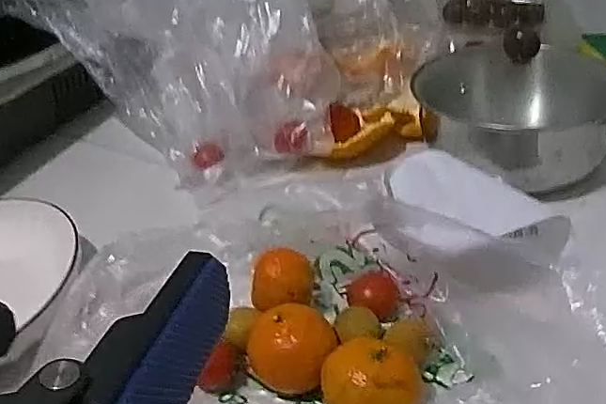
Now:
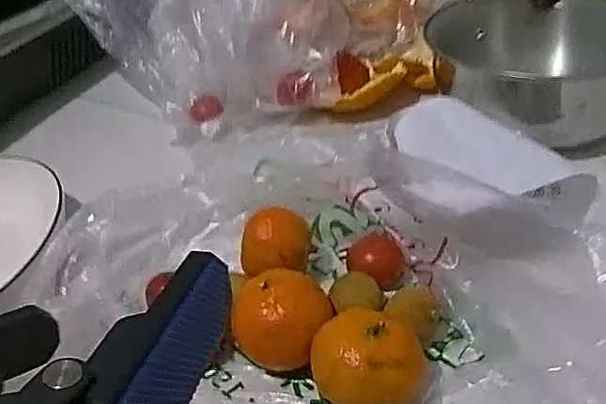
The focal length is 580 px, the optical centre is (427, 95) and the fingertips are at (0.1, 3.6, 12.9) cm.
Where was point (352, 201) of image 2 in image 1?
[352, 243]
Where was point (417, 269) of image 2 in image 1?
[412, 302]
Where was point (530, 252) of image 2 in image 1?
[512, 286]
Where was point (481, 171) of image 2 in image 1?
[467, 216]
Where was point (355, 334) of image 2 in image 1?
[361, 358]
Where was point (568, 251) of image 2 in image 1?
[546, 284]
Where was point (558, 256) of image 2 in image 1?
[537, 288]
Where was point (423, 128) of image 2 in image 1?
[414, 177]
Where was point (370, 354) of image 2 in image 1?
[375, 376]
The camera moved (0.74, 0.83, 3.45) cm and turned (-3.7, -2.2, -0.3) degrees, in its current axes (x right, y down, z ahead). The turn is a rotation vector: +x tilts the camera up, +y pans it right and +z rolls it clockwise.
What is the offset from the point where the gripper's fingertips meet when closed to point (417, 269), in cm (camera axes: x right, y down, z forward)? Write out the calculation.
Same point in image 1: (412, 302)
Lens distortion: small
Without the rotation = (412, 302) rotated by (3.7, 2.2, 0.3) degrees = (433, 261)
Shift in x = 433 - 417 = 16 px
Pixels from centre = 433 - 427 = 6 px
Depth = (focal length × move right - pixels from centre × move ahead) / shift = (580 × 0.74 - 6 × 3.45) / 16 = (429.2 - 20.7) / 16 = 408.5 / 16 = 25.5 cm
Right of the camera ≈ -0.5 cm
Down from the camera ≈ 7.9 cm
From the fingertips = (right, down, depth) - fingertips = (-0.5, 7.9, 25.5) - (0.1, 3.6, 12.9) = (-0.6, 4.3, 12.6) cm
Would closing now pinch that exact spot? no
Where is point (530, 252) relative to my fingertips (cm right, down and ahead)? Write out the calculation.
Same point in image 1: (512, 286)
Lens distortion: small
Without the rotation = (512, 286) rotated by (3.7, 2.2, 0.3) degrees = (532, 247)
Shift in y = 247 - 252 = -5 px, too small to triangulate
Depth ≈ 21.8 cm
Right of the camera ≈ 4.0 cm
Down from the camera ≈ 6.1 cm
From the fingertips = (right, down, depth) - fingertips = (4.0, 6.1, 21.8) - (0.1, 3.6, 12.9) = (3.9, 2.5, 8.9) cm
Would closing now pinch that exact spot? no
